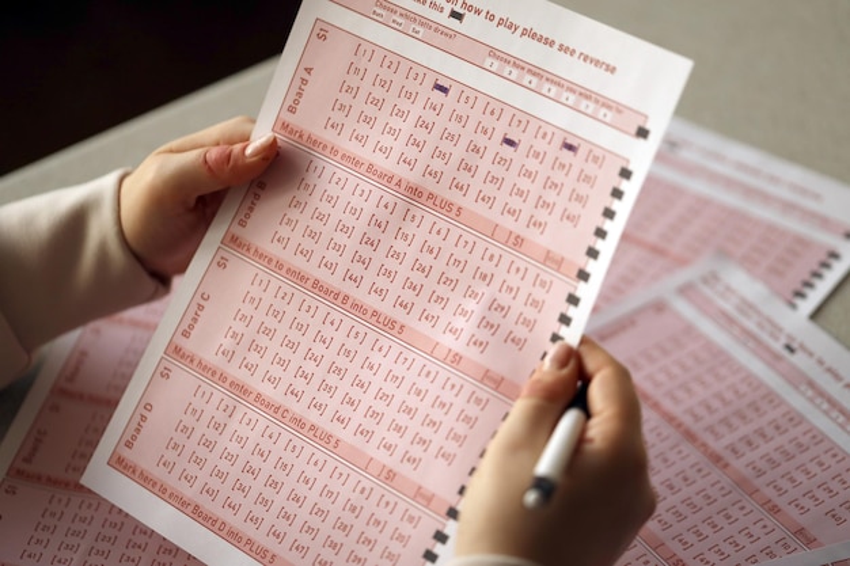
Can you estimate how wide the white pen at pixel (558, 451) actually is? 0.8 centimetres
I'd like the distance from the camera to the white pen at pixel (558, 451). 44.6 centimetres
